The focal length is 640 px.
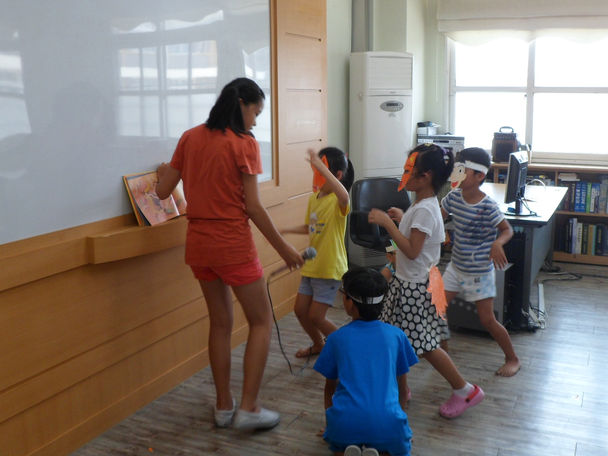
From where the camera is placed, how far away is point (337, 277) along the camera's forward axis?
10.4 ft

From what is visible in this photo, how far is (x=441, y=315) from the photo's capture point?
2771mm

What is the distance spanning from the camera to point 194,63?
10.3 feet

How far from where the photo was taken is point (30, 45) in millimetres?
2281

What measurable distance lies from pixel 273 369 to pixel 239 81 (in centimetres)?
154

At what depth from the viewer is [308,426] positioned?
2786 mm

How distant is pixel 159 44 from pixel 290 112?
4.43 feet

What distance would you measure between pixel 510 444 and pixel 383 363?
733mm

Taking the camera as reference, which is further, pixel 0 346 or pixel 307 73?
pixel 307 73

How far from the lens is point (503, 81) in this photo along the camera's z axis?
610 centimetres

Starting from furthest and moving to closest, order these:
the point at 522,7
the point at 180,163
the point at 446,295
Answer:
the point at 522,7, the point at 446,295, the point at 180,163

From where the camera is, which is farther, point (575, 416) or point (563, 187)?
point (563, 187)

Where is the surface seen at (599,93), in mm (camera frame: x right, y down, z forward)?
(2717, -1241, 5768)

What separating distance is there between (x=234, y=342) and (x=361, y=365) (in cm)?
155

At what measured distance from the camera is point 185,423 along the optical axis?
2860mm

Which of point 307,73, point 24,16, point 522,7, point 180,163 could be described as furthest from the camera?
point 522,7

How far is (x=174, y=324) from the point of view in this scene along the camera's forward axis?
320cm

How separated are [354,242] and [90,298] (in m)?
2.00

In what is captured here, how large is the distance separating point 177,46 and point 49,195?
3.32 ft

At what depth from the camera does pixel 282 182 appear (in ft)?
13.2

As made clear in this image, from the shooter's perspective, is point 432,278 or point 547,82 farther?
point 547,82

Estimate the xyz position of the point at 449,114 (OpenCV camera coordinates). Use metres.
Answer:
(1.45, -1.13, 6.31)

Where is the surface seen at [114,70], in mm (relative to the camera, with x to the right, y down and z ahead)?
(-780, -649, 2672)
